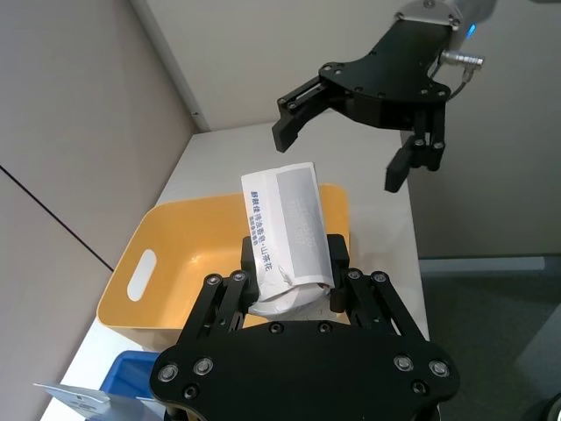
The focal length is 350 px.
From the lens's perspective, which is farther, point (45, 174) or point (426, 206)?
point (426, 206)

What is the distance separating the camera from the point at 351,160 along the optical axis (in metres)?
0.74

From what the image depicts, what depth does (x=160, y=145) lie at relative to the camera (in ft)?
2.66

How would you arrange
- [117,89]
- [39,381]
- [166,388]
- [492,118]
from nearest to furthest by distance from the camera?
[166,388] → [39,381] → [117,89] → [492,118]

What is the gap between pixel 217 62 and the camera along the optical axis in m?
0.82

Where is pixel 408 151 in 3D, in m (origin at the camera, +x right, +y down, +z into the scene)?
(0.071, -0.033, 0.190)

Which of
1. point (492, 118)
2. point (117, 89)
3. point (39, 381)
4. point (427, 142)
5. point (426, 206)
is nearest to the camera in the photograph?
point (427, 142)

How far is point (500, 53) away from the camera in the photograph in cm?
71.5

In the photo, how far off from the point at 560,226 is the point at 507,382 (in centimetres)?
51.3

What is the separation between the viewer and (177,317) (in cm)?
51.8

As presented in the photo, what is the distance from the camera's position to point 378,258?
1.783ft

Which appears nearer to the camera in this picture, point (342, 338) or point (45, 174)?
point (342, 338)

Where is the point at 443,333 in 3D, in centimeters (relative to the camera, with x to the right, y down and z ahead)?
(56.4, 42.3, 117.9)

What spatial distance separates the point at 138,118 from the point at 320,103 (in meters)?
0.61

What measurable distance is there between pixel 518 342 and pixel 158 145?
124.5 centimetres

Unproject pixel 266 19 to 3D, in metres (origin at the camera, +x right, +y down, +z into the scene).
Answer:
(-0.030, -0.407, 0.730)

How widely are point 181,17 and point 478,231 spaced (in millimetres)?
1076

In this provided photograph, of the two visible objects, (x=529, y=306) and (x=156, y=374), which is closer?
(x=156, y=374)

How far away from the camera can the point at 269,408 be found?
9.0cm

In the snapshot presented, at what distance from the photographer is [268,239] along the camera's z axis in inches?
6.32

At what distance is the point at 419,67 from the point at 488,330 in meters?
1.22

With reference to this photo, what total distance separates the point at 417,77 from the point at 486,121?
760 mm

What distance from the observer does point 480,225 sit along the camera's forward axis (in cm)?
111.7
